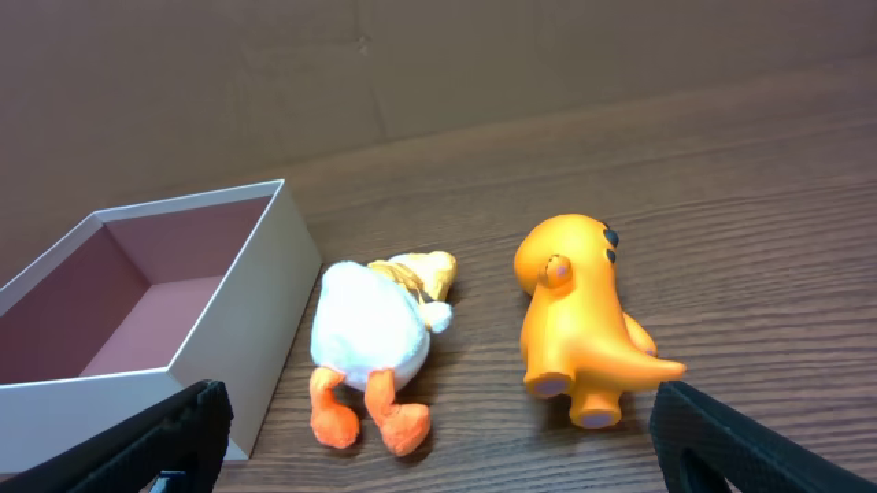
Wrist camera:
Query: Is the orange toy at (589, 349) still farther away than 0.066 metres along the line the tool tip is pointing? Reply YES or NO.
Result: YES
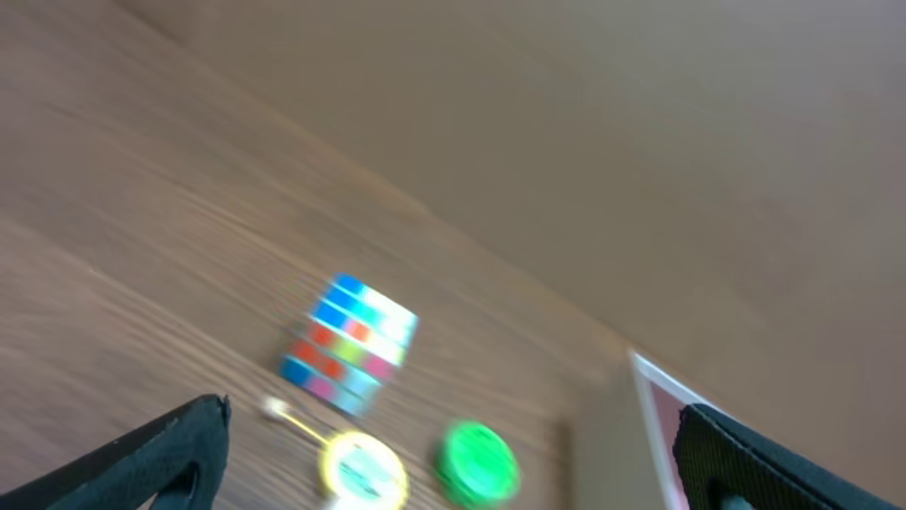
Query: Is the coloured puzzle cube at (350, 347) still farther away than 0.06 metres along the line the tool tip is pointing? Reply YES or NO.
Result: YES
